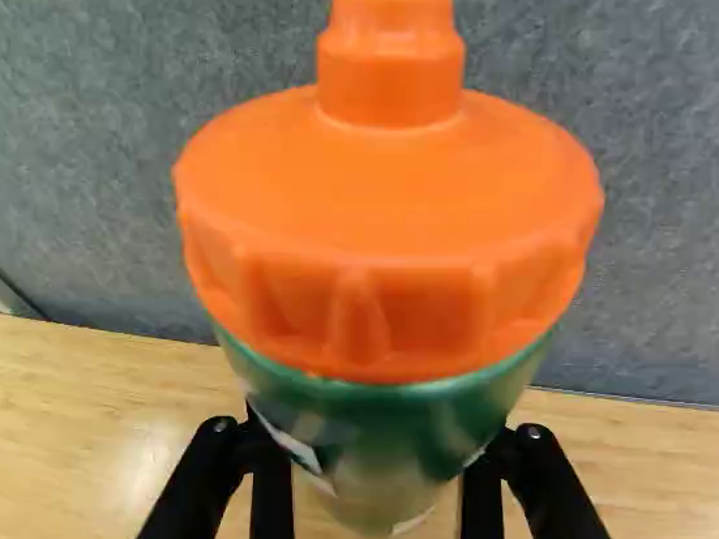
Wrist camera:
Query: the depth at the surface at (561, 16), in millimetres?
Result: 106 mm.
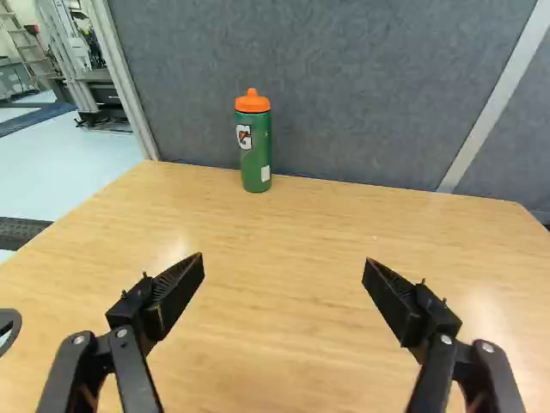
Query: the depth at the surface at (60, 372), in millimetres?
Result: 81 mm.
